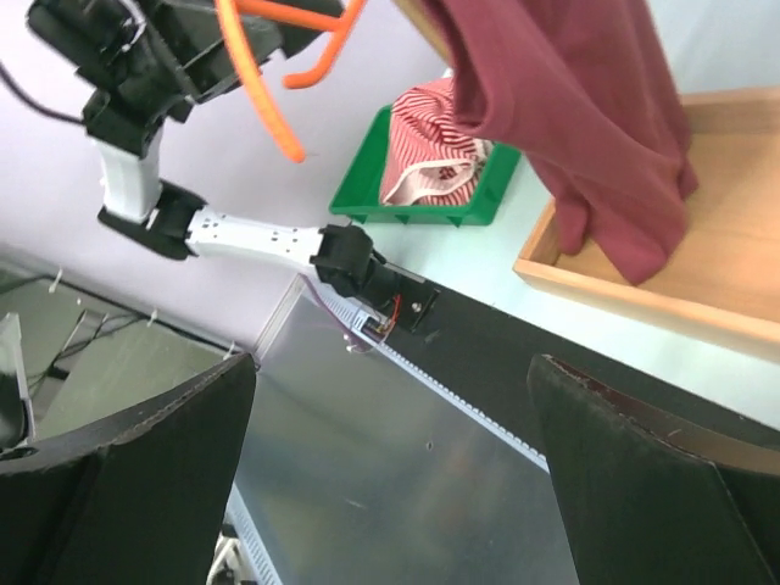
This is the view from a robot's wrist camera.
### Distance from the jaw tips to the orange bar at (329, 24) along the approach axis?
about 16.6 centimeters

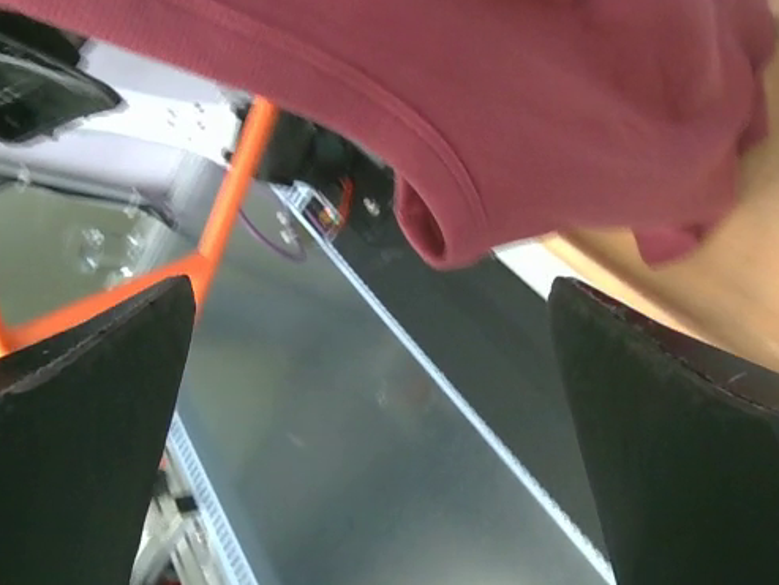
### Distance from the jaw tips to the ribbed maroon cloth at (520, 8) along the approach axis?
about 14.1 centimeters

